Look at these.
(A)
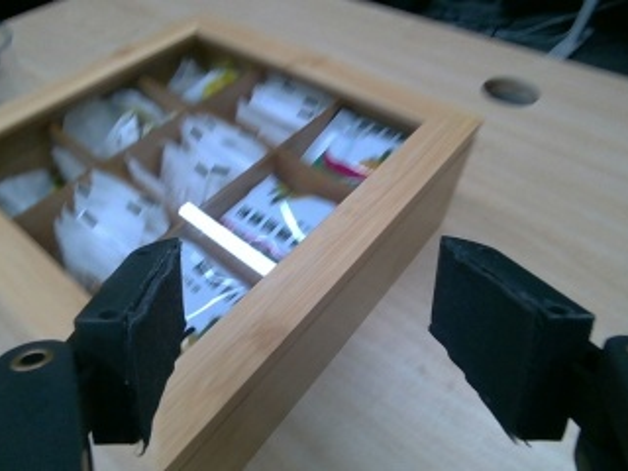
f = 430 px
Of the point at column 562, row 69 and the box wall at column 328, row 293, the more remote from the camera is the point at column 562, row 69.
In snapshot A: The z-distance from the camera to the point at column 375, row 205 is 8 inches.
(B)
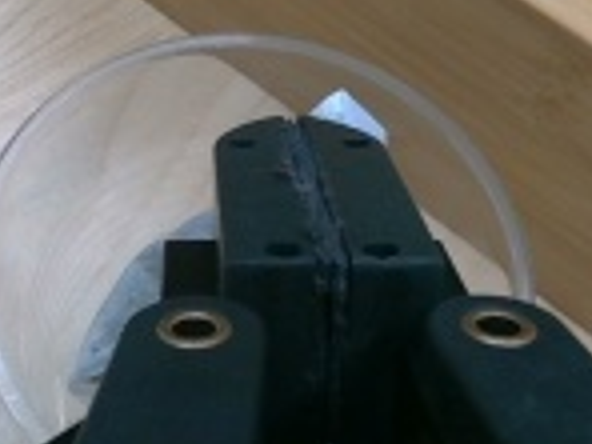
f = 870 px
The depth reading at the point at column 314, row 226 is 4 inches.
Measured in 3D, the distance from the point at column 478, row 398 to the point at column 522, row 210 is 5 inches.
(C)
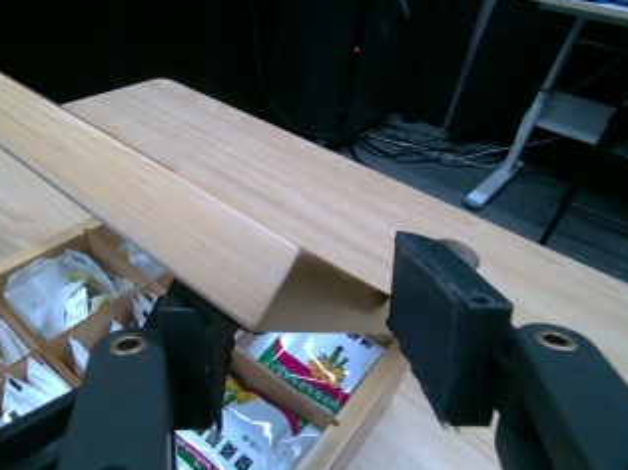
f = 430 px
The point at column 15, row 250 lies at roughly 14 inches from the camera.
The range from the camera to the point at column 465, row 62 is 81 inches.
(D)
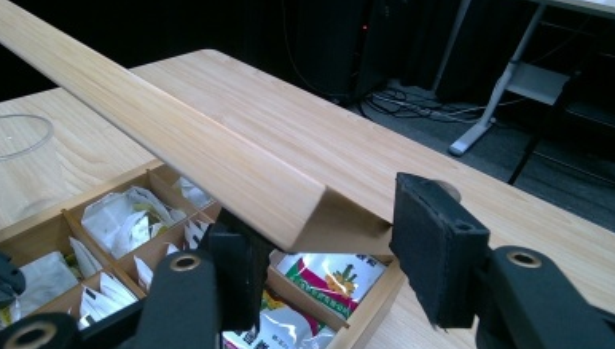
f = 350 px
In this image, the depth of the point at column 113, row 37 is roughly 41 inches.
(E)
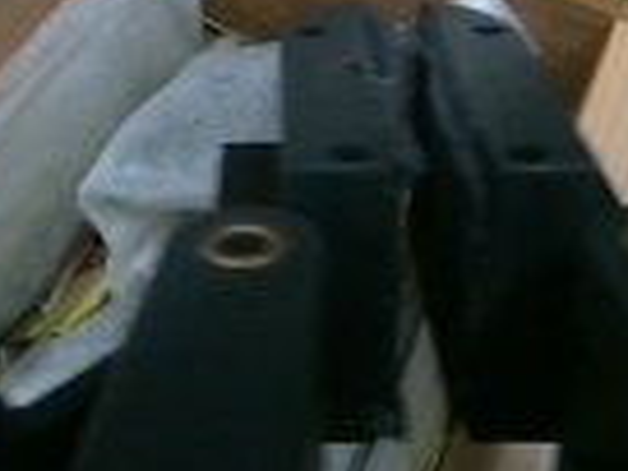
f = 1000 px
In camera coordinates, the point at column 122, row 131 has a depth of 5 inches.
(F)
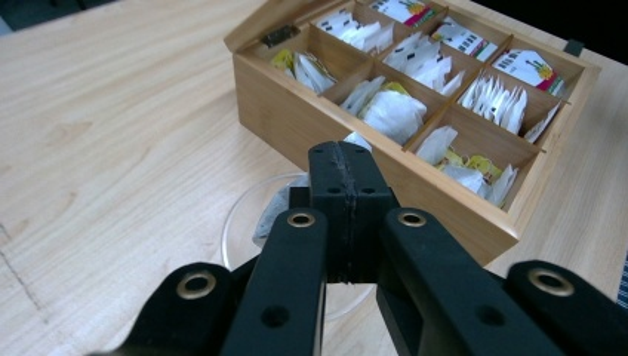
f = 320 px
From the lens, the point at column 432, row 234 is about 3 inches away.
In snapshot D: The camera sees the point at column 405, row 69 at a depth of 88 inches.
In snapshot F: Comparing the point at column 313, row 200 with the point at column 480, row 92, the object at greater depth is the point at column 480, row 92.
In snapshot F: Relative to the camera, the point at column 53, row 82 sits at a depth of 12 inches.
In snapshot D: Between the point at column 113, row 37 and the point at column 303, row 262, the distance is 43 inches.
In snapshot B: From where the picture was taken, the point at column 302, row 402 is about 3 inches away.
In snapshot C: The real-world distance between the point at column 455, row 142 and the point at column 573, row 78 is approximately 21 inches.
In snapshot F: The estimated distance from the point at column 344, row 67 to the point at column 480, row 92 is 4 inches.
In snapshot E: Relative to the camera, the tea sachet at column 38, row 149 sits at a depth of 5 inches.
